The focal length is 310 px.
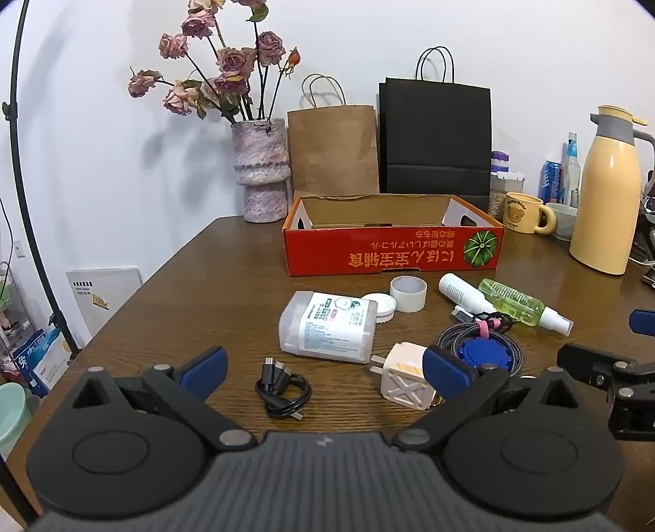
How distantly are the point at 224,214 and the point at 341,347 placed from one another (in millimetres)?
670

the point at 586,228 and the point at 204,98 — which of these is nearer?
the point at 586,228

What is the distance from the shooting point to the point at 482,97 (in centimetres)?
54.5

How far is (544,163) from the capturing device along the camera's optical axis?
2.290 feet

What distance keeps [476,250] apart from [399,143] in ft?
1.058

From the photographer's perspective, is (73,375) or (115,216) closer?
(73,375)

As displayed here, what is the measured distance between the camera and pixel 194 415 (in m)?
0.065

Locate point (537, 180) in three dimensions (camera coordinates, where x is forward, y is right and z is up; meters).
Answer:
(0.724, 0.636, 0.279)

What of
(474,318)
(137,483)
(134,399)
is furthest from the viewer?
(474,318)

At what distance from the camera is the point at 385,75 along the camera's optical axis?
2.087 ft

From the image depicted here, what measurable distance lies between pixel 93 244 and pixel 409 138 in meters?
1.071

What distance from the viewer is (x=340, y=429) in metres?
0.209

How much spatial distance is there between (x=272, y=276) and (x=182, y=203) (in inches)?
20.89

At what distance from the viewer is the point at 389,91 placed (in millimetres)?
566

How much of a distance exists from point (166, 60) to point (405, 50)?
2.127ft

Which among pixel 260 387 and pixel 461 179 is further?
pixel 461 179

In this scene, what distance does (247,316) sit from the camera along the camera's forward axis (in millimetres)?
354

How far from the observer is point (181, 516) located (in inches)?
1.31

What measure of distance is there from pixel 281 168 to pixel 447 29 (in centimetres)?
58.7

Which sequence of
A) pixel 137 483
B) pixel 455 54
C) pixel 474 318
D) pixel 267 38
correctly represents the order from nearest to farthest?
pixel 137 483
pixel 474 318
pixel 267 38
pixel 455 54

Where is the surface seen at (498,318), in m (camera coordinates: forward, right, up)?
(0.281, 0.180, -0.048)

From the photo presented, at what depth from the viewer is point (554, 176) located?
25.94 inches

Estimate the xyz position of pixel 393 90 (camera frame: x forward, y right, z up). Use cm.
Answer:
(56.5, 14.7, 39.7)
